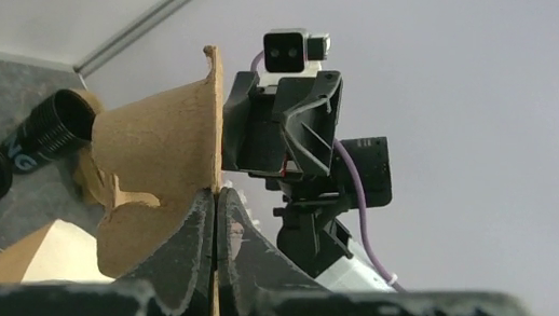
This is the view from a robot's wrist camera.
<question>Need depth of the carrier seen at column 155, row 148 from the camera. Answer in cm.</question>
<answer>17 cm</answer>
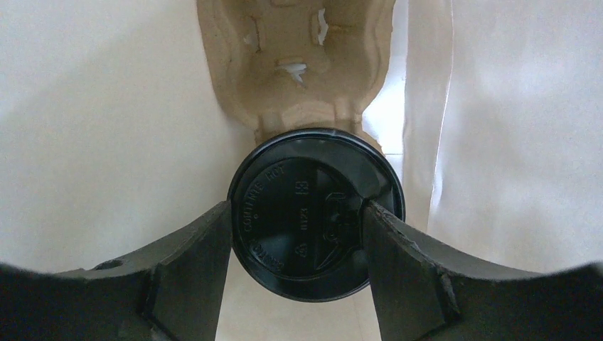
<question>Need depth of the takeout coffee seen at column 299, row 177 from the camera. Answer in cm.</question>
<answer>14 cm</answer>
